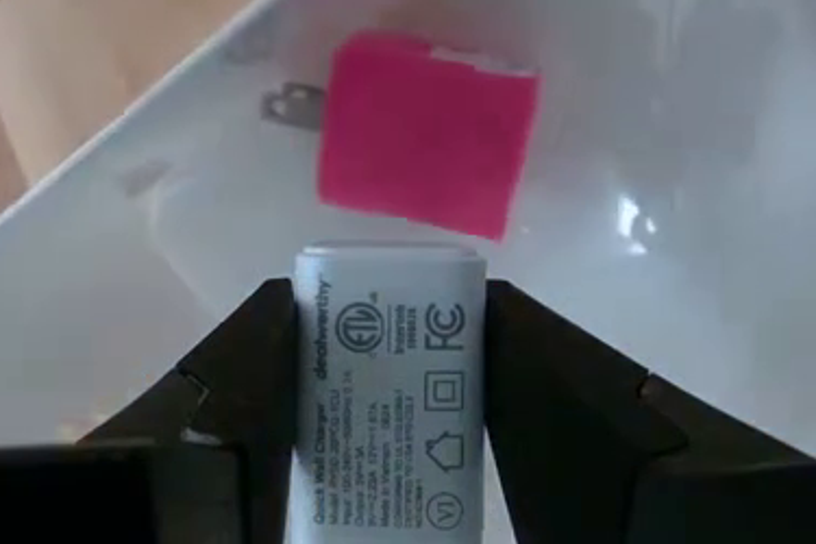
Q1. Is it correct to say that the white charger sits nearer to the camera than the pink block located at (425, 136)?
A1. yes

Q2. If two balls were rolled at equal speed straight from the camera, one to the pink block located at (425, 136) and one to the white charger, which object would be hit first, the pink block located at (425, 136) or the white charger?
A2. the white charger

